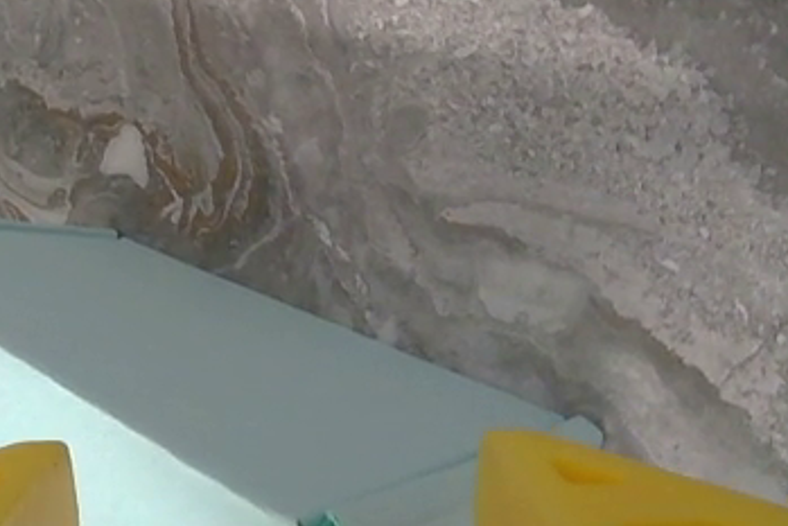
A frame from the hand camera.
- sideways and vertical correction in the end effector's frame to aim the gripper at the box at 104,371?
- You'd move 2.7 cm left and 2.5 cm down.
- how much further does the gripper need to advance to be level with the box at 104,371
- It's 4.7 cm.
